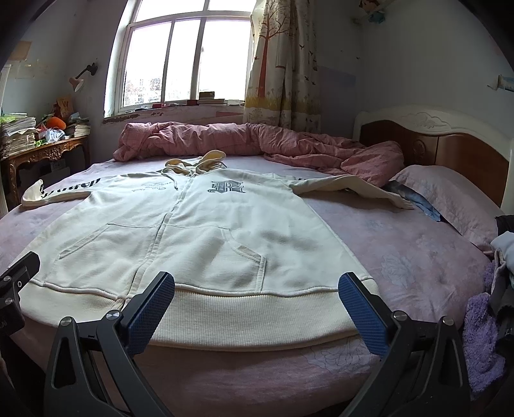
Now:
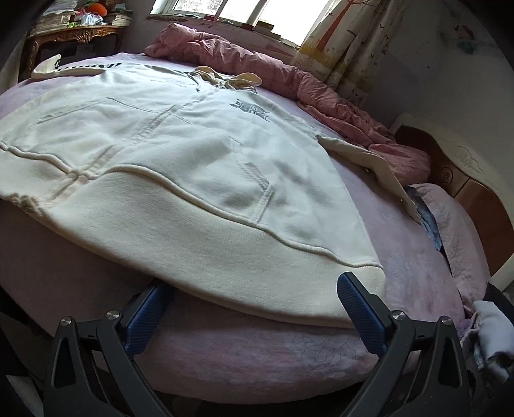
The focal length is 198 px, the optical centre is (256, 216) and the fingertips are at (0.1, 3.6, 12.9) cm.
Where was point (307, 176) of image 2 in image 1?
[290, 233]
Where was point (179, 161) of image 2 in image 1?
[192, 270]
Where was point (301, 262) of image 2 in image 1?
[302, 304]
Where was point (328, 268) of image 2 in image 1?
[325, 300]
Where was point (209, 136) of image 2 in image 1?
[203, 236]
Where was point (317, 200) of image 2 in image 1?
[305, 249]
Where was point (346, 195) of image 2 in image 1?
[328, 231]
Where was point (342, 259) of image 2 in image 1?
[335, 287]
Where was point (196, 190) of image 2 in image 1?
[212, 285]
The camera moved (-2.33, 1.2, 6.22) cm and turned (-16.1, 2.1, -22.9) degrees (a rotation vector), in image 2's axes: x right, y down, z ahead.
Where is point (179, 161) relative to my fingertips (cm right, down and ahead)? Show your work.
Same point in image 1: (192, 270)
Lens distortion: too large to triangulate
Estimated depth ≈ 14.2 cm
Right of the camera ≈ -6.1 cm
Down from the camera ≈ -4.3 cm
From the fingertips = (right, down, depth) − fingertips = (-6.1, -4.3, 14.2) − (0.1, 3.6, 12.9) = (-6.2, -7.9, 1.3) cm
Is that point where the fingertips would close? no
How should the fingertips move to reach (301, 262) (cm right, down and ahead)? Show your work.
Same point in image 1: (302, 304)
Lens distortion: small
Without the rotation = (302, 304) rotated by (16.1, -2.1, 22.9) degrees = (267, 253)
Disparity in x = 267 − 301 = -34 px
Pixels from centre = 267 − 256 = 11 px
Depth = (focal length × move right − pixels from centre × move ahead) / disparity = (198 × (-2.33) − 11 × 6.22) / (-34) = (-461.34 − 68.42) / (-34) = -529.76 / (-34) = 15.6 cm
Right of the camera ≈ 3.7 cm
Down from the camera ≈ 3.8 cm
From the fingertips = (right, down, depth) − fingertips = (3.7, 3.8, 15.6) − (0.1, 3.6, 12.9) = (3.6, 0.2, 2.7) cm
Is that point where the fingertips would close? no
